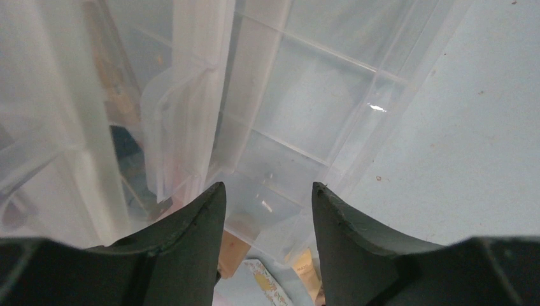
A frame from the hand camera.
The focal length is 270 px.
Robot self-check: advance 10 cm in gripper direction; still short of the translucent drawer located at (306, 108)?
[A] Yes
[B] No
B
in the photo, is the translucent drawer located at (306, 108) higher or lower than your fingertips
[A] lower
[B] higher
B
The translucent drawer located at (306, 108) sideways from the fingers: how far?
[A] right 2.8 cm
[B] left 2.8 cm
A
